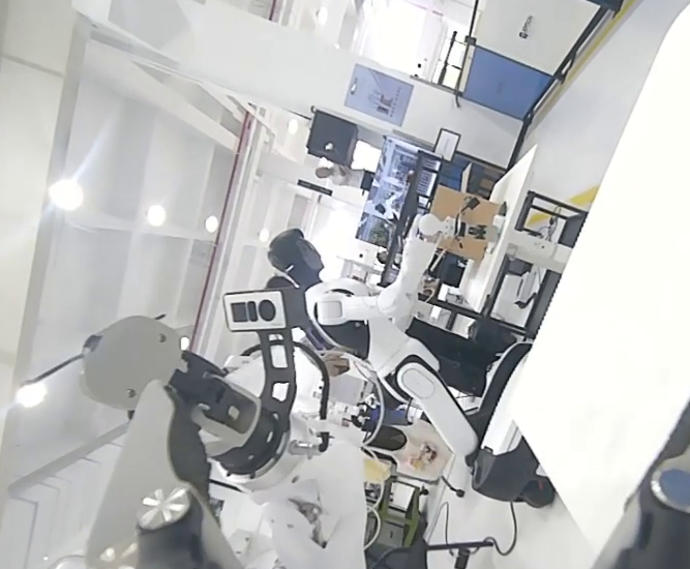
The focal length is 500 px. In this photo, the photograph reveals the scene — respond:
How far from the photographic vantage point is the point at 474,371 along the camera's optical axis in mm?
2265

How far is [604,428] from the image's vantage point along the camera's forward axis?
1.251 feet

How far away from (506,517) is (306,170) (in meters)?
4.732

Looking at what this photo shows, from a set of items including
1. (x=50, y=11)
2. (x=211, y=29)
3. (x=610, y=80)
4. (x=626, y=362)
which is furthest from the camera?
(x=211, y=29)

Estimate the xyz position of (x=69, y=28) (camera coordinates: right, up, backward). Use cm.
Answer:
(-171.5, 159.9, -370.5)

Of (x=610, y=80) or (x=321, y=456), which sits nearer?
(x=321, y=456)

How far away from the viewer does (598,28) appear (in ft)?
11.262

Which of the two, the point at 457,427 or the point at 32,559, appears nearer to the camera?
the point at 457,427

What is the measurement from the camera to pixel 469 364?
2260mm

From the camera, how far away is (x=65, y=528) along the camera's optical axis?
14.263 ft

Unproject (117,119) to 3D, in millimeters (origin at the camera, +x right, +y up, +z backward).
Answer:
(-1858, 1338, -4669)

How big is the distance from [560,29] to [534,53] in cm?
35.5

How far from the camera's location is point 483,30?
3.926 metres

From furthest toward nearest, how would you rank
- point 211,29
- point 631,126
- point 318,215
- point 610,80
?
point 318,215, point 211,29, point 610,80, point 631,126

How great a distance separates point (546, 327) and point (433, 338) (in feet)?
5.349

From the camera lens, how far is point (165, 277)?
211.15 inches

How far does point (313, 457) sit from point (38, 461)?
484.1 cm

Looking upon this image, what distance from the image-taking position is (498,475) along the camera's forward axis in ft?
6.055

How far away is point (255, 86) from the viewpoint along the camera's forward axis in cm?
458.4

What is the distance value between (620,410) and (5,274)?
415.6 cm

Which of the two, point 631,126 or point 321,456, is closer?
point 321,456

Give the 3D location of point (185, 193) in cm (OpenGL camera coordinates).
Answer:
(-159.9, 89.1, -555.6)

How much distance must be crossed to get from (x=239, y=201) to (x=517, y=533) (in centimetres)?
496.6
